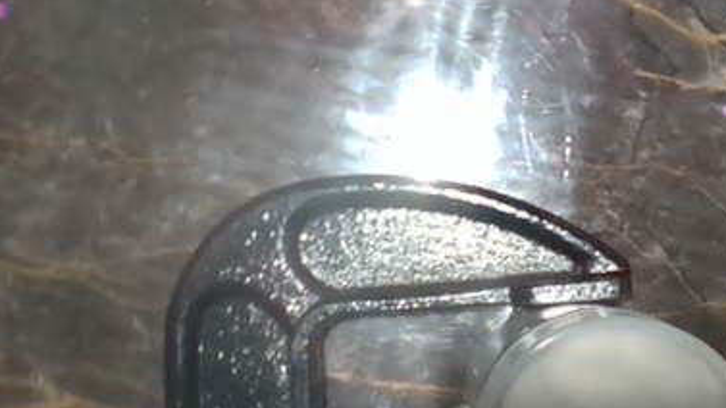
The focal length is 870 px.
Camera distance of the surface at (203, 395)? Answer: The camera sees the surface at (203, 395) at a depth of 10.4 inches.
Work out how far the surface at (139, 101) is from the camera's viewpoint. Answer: From the look of it, the surface at (139, 101) is 11.3 inches from the camera.
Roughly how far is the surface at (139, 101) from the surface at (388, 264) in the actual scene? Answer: In the real scene, the surface at (139, 101) and the surface at (388, 264) are separated by 3.8 inches, point to point.
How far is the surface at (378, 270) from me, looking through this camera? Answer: The picture puts the surface at (378, 270) at a depth of 10.2 inches.
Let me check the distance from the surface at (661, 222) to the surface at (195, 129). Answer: The 3D distance between the surface at (661, 222) and the surface at (195, 129) comes to 5.9 inches.
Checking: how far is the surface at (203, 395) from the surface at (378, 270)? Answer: The surface at (203, 395) and the surface at (378, 270) are 2.5 inches apart.
